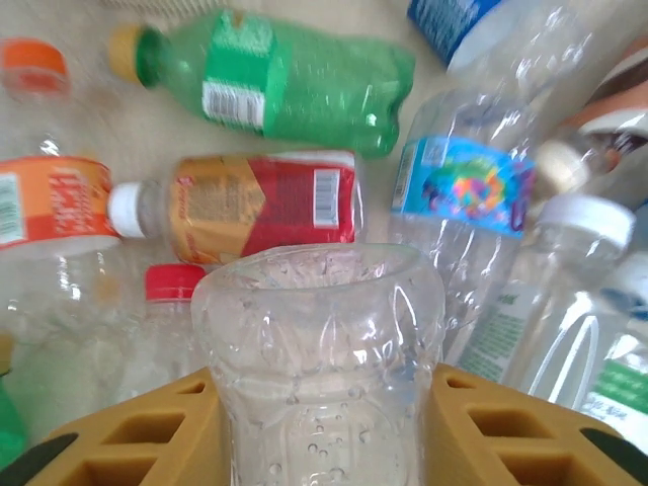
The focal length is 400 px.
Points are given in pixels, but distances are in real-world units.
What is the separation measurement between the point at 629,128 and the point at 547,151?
1.42 inches

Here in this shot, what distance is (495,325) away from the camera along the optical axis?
20.0cm

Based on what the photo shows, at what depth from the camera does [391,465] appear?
0.075m

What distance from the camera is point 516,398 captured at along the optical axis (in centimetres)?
7.0

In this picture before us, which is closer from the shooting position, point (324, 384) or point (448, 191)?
point (324, 384)

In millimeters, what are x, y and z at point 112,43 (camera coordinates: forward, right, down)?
(209, -111, -105)

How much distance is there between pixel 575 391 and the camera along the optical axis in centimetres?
18.3

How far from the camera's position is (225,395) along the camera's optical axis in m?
0.072

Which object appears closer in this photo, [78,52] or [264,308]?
[264,308]

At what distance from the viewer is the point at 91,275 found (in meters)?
0.238

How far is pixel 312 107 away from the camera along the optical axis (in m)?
0.191

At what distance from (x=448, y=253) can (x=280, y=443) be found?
0.147m

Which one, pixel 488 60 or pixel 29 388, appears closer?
pixel 488 60

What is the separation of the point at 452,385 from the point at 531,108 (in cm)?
17.5

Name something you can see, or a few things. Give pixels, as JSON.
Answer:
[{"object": "clear bottle", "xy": [319, 304]}]

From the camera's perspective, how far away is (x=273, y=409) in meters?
0.075

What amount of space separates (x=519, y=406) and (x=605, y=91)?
0.202 meters

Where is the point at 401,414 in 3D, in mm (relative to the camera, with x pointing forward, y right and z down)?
(81, 17, 36)
